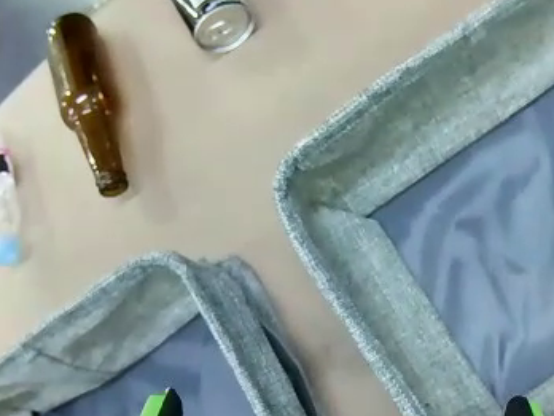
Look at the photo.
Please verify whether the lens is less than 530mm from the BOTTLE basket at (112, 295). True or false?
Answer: true
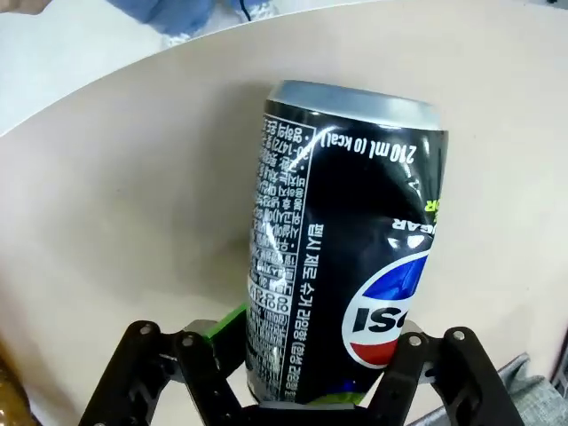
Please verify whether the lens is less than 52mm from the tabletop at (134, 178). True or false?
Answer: false
